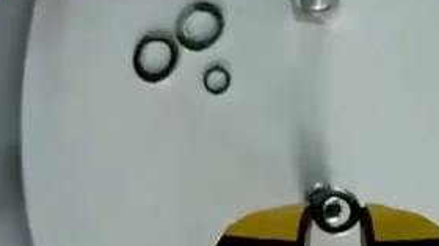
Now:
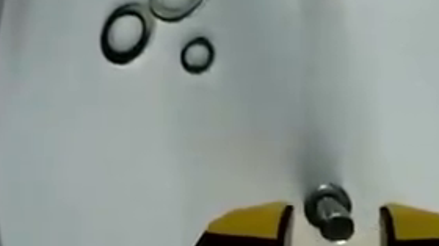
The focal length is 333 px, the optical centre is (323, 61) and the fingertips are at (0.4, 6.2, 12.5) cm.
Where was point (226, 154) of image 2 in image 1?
[239, 160]
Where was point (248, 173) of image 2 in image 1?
[256, 176]
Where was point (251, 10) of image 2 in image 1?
[261, 45]
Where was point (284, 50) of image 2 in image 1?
[287, 80]
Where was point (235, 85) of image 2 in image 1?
[248, 106]
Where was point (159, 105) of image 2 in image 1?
[182, 122]
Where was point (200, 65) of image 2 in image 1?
[218, 88]
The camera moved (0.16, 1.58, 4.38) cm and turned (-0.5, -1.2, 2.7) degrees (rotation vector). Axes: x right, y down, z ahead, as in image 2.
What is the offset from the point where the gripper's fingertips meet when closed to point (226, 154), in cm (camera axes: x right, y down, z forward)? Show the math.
Match in image 1: (239, 160)
Lens distortion: small
Corrected for the turn = (239, 160) rotated by (0.5, 1.2, -2.7) degrees = (251, 160)
Parallax in x = 251 − 226 = 25 px
Pixels from centre = 251 − 323 = -72 px
Depth = (focal length × move right − pixels from centre × move ahead) ÷ parallax = (333 × 0.16 − (-72) × 4.38) ÷ 25 = (53.28 − (-315.36)) ÷ 25 = 368.64 ÷ 25 = 14.7 cm
Right of the camera ≈ -4.5 cm
Down from the camera ≈ 4.4 cm
From the fingertips = (right, down, depth) − fingertips = (-4.5, 4.4, 14.7) − (0.4, 6.2, 12.5) = (-4.9, -1.8, 2.2) cm
If I closed now, would that point be between the fingertips? no
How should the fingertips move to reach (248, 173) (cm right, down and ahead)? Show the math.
Match in image 1: (256, 176)
Lens distortion: small
Corrected for the turn = (256, 176) rotated by (0.5, 1.2, -2.7) degrees = (269, 175)
Parallax in x = 269 − 248 = 21 px
Pixels from centre = 269 − 323 = -54 px
Depth = (focal length × move right − pixels from centre × move ahead) ÷ parallax = (333 × 0.16 − (-54) × 4.38) ÷ 21 = (53.28 − (-236.52)) ÷ 21 = 289.8 ÷ 21 = 13.8 cm
Right of the camera ≈ -3.3 cm
Down from the camera ≈ 4.9 cm
From the fingertips = (right, down, depth) − fingertips = (-3.3, 4.9, 13.8) − (0.4, 6.2, 12.5) = (-3.7, -1.3, 1.3) cm
If I closed now, would that point be between the fingertips? maybe
